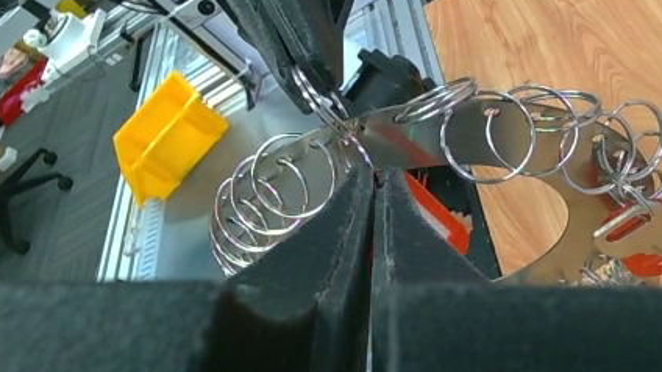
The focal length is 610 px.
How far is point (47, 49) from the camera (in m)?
1.375
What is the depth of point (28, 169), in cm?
336.8
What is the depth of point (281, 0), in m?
0.148
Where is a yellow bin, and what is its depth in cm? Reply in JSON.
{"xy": [166, 136], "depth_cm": 85.1}
